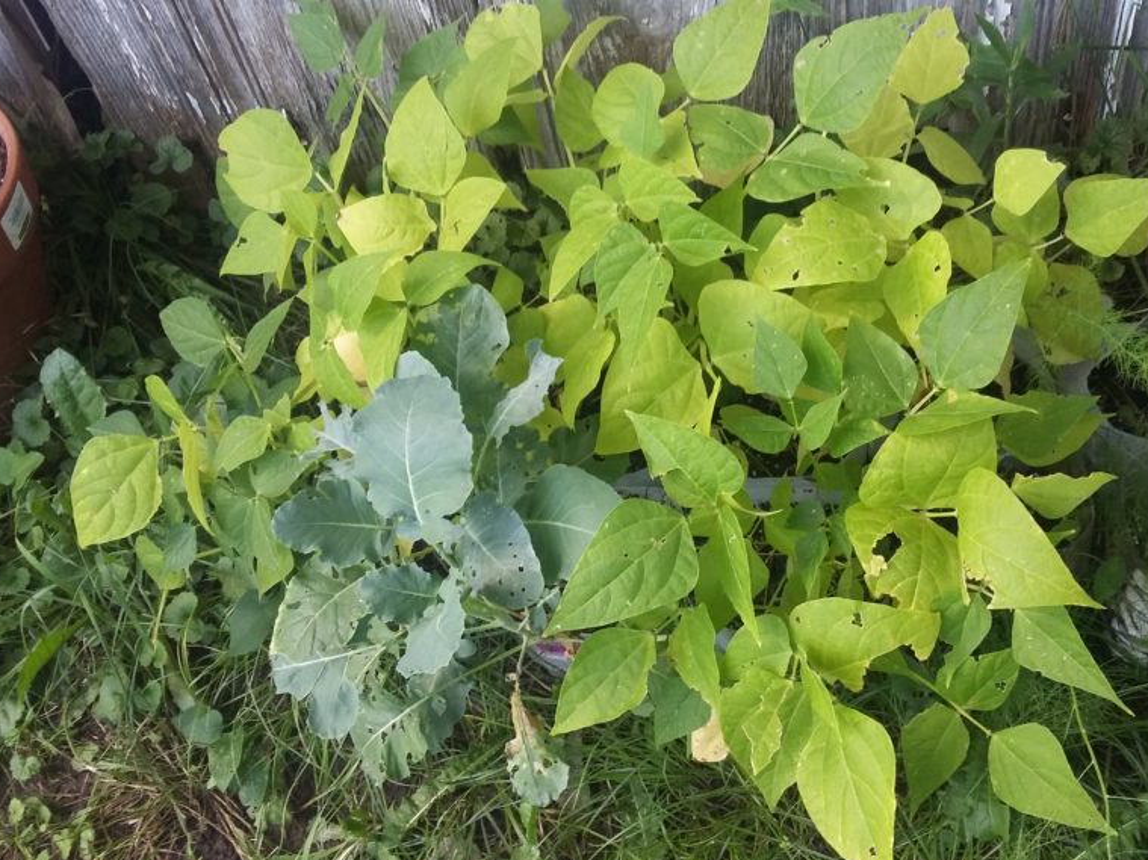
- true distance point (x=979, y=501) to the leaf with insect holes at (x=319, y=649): 478 mm.
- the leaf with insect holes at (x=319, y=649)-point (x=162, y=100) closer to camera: The leaf with insect holes at (x=319, y=649).
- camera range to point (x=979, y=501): 1013 mm.
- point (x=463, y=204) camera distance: 1147 mm.
